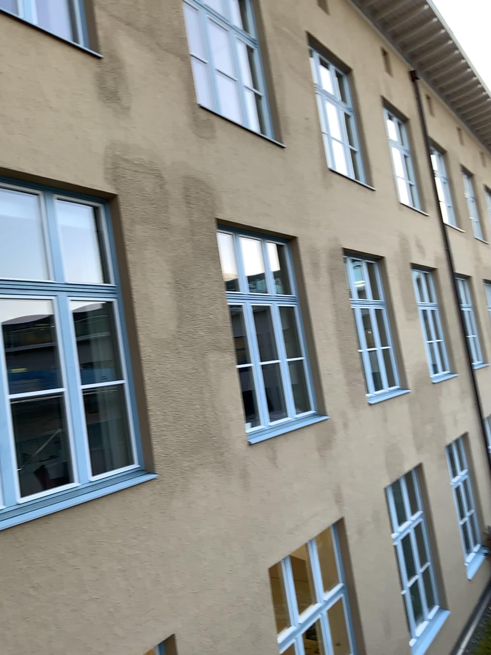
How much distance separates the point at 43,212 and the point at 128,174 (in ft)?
3.01

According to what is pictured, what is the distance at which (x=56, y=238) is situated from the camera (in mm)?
4402

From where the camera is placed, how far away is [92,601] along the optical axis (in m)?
3.92

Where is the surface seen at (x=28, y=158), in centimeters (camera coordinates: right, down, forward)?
(-165, -123, 414)

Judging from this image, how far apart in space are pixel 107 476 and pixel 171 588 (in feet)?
3.62

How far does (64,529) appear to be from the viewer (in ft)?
12.7

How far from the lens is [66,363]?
14.0ft

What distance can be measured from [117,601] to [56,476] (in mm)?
1056

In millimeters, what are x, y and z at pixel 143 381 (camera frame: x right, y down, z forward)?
(-888, 534, 4781)

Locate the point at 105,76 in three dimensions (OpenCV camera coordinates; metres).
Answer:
(-1.25, -2.18, 4.88)

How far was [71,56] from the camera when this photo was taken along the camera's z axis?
4.65 meters

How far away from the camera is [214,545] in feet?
16.3

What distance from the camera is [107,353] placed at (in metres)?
4.72

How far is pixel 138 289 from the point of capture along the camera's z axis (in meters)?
4.86

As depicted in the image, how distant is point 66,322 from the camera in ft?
14.2
